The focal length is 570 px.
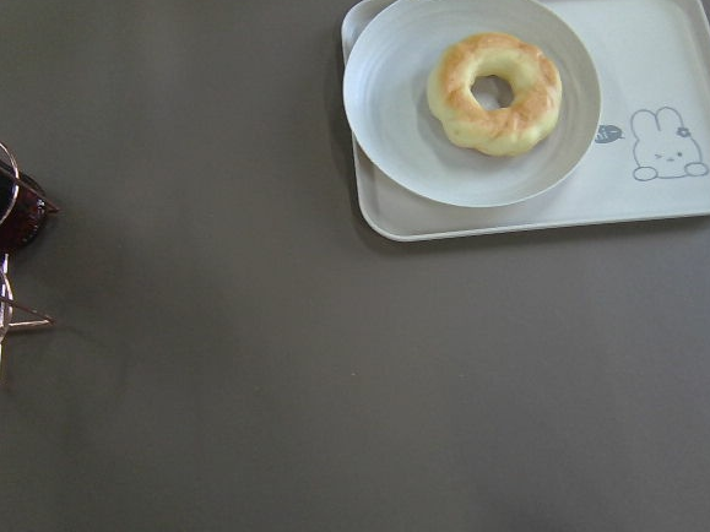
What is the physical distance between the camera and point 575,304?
394 mm

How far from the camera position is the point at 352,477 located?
0.36 metres

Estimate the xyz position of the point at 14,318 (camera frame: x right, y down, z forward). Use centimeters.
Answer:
(-22.3, 3.4, 37.1)

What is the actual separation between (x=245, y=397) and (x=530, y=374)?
0.620 feet

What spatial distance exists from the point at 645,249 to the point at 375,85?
228 millimetres

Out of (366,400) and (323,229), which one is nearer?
(366,400)

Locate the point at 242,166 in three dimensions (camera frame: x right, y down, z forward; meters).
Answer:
(-0.080, -0.071, 0.405)

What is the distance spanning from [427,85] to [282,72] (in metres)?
0.11

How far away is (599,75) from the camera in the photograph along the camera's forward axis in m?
0.43

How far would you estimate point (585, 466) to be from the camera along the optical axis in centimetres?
36.8

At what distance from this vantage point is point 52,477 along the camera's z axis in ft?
1.15

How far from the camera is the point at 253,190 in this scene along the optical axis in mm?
401

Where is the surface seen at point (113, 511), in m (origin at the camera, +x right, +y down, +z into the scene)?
(-0.149, 0.152, 0.347)

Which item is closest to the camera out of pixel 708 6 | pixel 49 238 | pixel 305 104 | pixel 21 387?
pixel 21 387

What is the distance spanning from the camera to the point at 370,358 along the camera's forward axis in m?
0.38

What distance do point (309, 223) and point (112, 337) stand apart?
0.15 m

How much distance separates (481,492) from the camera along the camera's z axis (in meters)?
0.36

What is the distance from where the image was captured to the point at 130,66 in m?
0.42

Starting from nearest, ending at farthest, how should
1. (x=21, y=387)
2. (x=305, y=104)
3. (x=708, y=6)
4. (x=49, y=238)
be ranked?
1. (x=21, y=387)
2. (x=49, y=238)
3. (x=305, y=104)
4. (x=708, y=6)

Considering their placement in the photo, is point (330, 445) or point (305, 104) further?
point (305, 104)

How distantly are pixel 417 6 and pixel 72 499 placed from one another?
419 millimetres

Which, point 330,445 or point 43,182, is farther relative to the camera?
point 43,182

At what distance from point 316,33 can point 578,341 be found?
0.962 feet
